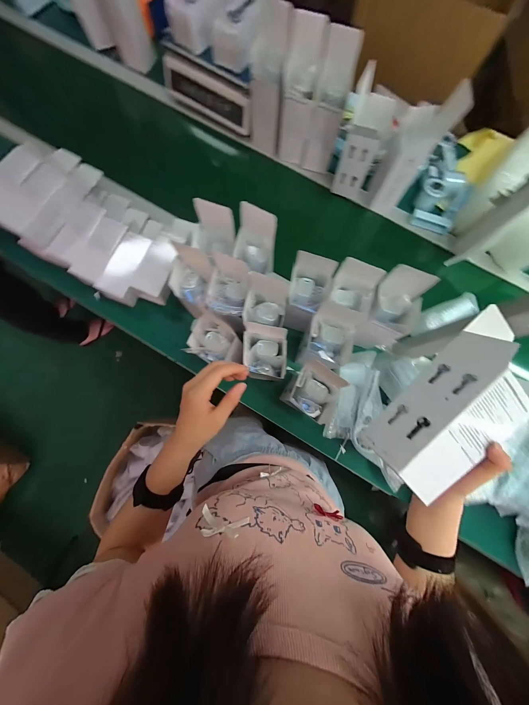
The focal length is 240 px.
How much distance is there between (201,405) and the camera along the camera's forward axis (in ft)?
0.91

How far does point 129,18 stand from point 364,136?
29.36 inches

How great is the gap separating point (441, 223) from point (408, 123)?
25.5 centimetres

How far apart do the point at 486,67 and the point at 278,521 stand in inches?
73.66

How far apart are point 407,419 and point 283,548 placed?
195mm

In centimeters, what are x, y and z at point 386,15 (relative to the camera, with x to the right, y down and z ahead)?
(38.6, -106.9, 76.3)

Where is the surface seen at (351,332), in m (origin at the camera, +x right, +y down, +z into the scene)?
(0.156, -0.035, 0.428)

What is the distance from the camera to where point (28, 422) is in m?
1.52

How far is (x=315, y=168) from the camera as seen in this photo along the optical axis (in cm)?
68.8

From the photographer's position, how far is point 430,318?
568mm

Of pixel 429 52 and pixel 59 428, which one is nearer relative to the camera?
pixel 429 52

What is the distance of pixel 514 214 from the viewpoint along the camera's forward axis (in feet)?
1.70

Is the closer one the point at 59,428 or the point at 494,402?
the point at 494,402

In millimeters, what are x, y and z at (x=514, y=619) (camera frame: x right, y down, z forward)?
(769, 821, 739)

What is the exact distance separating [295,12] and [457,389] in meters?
0.77

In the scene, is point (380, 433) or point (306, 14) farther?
point (306, 14)

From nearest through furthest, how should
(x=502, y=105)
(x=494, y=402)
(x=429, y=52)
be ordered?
(x=494, y=402) < (x=429, y=52) < (x=502, y=105)

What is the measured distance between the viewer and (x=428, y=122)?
1.659ft

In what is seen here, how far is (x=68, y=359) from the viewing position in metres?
1.69

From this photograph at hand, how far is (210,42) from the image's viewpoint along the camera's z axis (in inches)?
23.04

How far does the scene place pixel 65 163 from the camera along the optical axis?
60.0 centimetres

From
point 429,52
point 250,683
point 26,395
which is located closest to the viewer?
point 250,683

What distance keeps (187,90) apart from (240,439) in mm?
969
